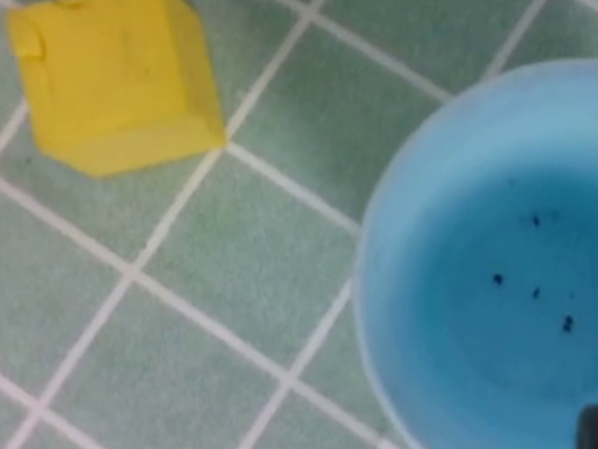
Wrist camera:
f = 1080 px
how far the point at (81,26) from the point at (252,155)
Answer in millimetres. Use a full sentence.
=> Going straight from the point at (81,26) to the point at (252,155) covers 56 millimetres.
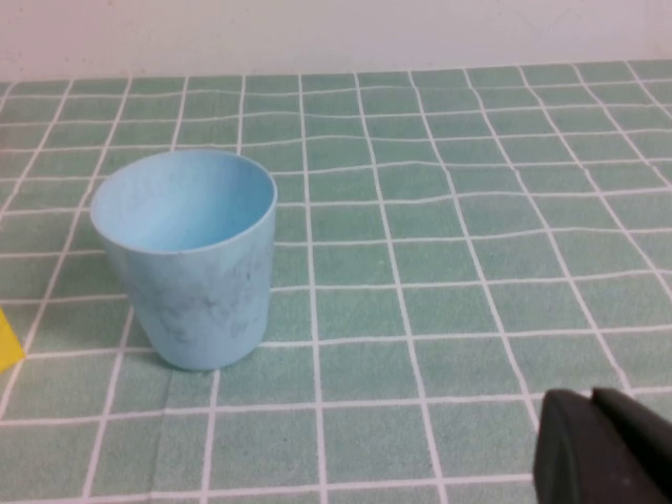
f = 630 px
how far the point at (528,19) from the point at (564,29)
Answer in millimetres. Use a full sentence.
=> Going straight from the point at (528,19) to the point at (564,29) covers 38 millimetres.
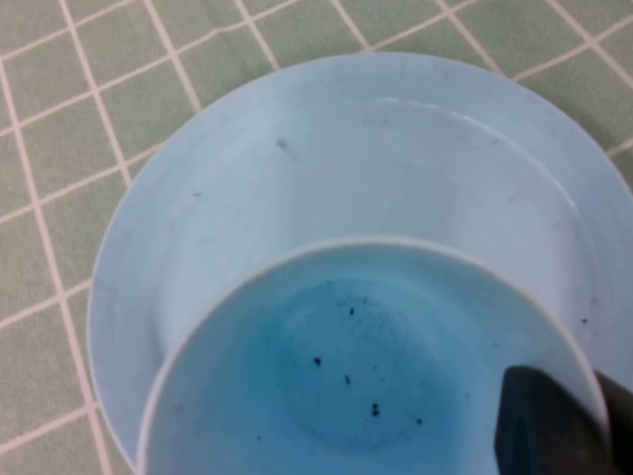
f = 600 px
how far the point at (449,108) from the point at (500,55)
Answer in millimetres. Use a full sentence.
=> Going straight from the point at (449,108) to the point at (500,55) covers 46 millimetres.
